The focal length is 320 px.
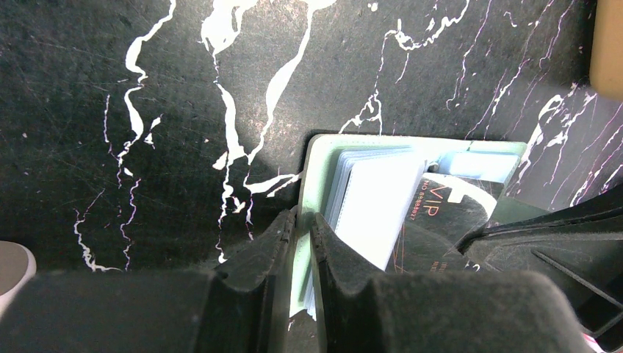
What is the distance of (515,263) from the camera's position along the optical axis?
0.606ft

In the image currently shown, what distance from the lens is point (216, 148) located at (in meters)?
0.119

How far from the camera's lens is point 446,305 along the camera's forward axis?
3.1cm

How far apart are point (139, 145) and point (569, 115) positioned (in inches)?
10.73

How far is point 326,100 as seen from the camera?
0.428 ft

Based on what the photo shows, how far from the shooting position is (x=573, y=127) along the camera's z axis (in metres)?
0.234

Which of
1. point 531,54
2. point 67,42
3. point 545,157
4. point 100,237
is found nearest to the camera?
point 67,42

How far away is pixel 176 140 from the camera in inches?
4.38

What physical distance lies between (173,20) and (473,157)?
16.4 centimetres

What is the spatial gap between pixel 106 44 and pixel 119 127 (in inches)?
0.98

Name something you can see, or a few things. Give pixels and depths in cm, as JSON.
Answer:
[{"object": "bench", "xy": [147, 110], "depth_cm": 10.2}, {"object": "card holder", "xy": [312, 169], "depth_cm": 14.1}]

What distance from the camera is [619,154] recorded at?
299 mm

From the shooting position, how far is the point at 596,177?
0.986 ft

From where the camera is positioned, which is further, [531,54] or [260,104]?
[531,54]

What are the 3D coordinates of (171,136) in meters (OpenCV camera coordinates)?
(-0.047, -0.015, 0.110)

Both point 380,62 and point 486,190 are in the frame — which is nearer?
point 380,62

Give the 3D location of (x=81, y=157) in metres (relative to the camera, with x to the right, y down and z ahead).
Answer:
(-0.071, -0.007, 0.100)

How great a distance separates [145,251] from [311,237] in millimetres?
69
